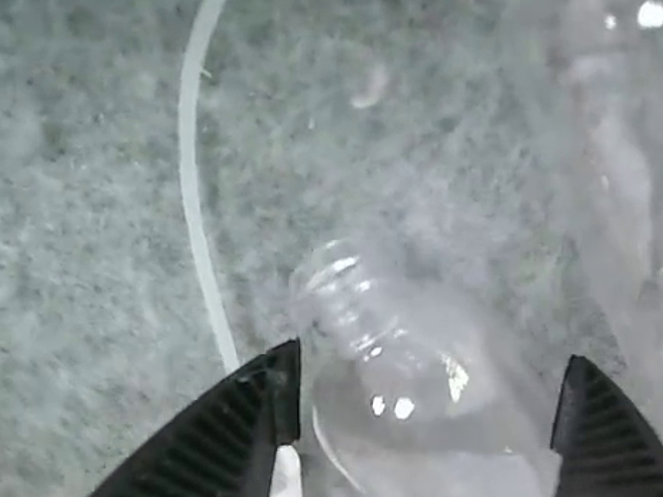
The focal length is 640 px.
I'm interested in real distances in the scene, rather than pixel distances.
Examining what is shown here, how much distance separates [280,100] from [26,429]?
103 mm

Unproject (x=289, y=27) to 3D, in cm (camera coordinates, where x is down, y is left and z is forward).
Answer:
(-4.1, 0.8, 12.3)

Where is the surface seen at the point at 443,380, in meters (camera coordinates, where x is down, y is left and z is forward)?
(0.032, -0.027, 0.153)

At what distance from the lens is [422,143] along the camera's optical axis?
13.1 centimetres

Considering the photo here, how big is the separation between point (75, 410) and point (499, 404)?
103 mm

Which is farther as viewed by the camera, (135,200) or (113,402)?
(113,402)

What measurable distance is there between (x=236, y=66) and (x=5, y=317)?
78mm

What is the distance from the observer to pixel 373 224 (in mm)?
138

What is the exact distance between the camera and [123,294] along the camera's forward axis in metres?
0.147

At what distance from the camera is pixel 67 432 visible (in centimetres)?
16.2

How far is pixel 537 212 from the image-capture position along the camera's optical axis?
0.449 ft

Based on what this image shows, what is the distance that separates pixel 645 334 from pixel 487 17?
0.083 m

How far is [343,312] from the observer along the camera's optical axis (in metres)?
0.147

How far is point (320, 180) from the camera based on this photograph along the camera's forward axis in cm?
13.5

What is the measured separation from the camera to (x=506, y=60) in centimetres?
12.4

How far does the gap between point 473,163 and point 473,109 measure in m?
0.011

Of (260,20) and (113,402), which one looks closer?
(260,20)

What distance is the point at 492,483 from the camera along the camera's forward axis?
15.8cm

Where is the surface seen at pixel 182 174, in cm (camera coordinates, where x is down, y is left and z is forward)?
(-1.5, 3.1, 13.5)

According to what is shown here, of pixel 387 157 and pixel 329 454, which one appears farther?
pixel 329 454

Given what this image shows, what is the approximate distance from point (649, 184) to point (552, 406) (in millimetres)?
59
